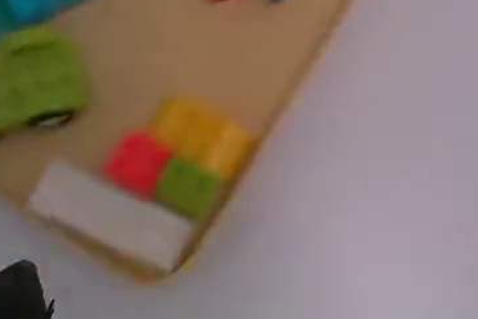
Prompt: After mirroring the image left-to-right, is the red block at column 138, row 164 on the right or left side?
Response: right

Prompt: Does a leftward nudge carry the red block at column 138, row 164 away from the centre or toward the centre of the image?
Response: away from the centre

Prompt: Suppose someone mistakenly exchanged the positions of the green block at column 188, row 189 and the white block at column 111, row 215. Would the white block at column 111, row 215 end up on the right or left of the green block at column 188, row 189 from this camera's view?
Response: right

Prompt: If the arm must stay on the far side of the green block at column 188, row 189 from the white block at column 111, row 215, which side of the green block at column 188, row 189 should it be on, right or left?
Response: right

